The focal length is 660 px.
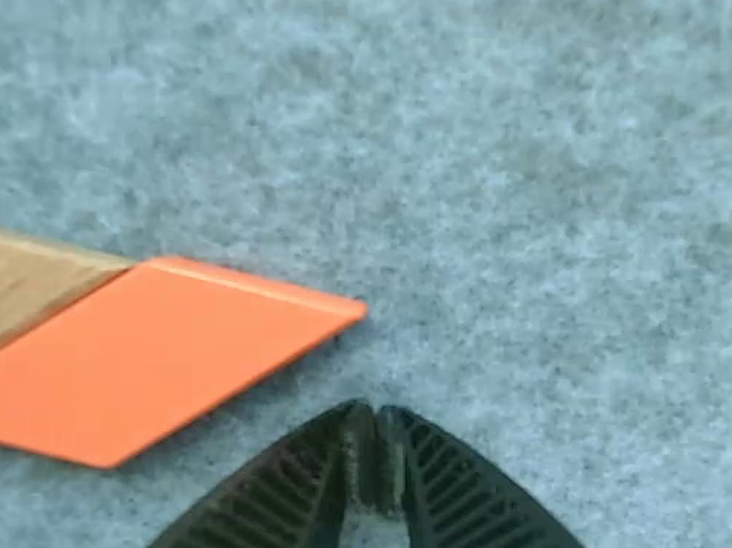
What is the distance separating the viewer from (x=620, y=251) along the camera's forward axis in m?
0.110

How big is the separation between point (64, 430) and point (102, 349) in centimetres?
1.5

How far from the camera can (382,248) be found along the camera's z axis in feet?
0.366

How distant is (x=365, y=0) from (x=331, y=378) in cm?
6.2

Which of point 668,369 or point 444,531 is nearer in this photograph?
point 444,531

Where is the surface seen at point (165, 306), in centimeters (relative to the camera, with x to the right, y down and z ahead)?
(-3.1, 0.5, 10.4)

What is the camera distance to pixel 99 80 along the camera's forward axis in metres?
0.109

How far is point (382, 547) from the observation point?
11.9cm

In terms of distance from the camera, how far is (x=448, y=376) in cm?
11.5

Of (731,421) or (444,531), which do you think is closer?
(444,531)

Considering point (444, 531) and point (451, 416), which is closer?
point (444, 531)

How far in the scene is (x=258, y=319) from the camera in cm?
10.4

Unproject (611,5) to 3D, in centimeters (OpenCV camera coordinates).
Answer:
(3.9, -4.3, 10.3)

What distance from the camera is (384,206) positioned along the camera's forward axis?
110mm

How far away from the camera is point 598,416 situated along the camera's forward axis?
115mm

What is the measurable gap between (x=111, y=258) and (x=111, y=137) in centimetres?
2.0

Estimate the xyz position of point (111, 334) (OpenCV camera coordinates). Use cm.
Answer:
(-3.9, 0.9, 10.5)

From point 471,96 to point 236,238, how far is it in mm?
45

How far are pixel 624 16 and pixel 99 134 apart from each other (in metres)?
0.086

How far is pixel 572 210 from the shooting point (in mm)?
109

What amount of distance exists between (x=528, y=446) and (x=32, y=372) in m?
0.083
